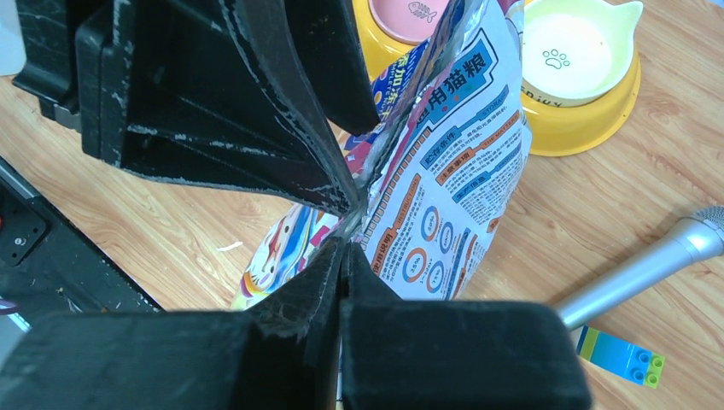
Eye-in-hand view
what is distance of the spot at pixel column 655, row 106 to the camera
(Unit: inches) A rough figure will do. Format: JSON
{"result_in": 17}
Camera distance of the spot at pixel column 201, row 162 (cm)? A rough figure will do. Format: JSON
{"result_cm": 12}
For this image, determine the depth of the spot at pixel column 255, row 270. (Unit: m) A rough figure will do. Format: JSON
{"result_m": 0.24}
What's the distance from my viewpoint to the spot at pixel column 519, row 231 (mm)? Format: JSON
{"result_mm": 421}
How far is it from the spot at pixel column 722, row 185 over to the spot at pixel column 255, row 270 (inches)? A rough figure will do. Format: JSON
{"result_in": 20}
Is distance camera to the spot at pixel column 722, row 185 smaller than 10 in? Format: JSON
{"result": false}
